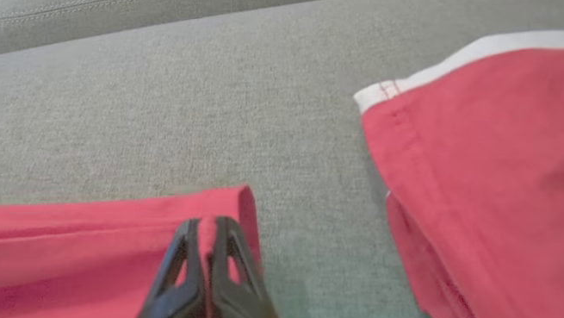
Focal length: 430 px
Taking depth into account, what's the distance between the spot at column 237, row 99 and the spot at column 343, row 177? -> about 7.5 centimetres
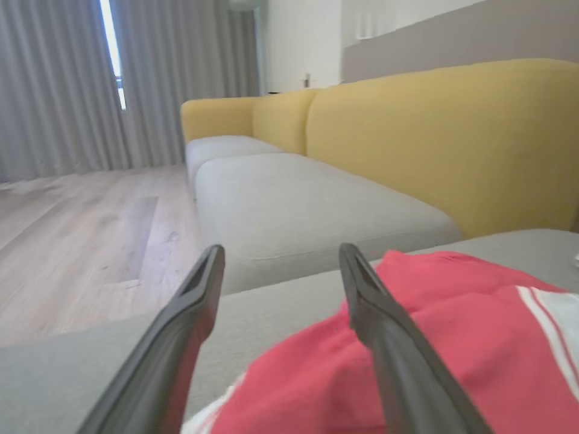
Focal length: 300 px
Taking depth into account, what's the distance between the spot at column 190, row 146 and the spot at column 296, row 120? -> about 93.6 centimetres
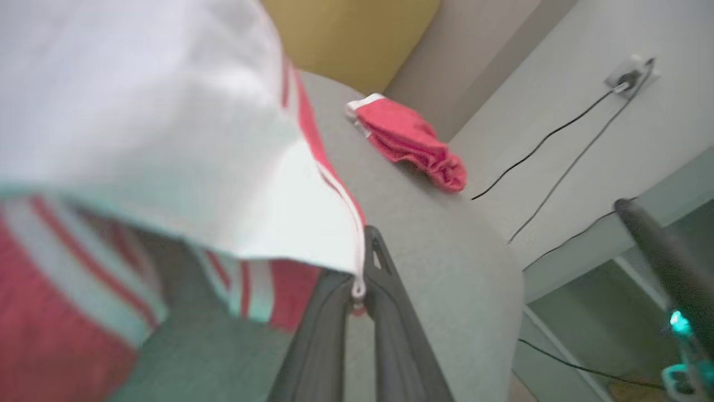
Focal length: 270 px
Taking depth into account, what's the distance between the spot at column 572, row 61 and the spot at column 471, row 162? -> about 39.8 centimetres
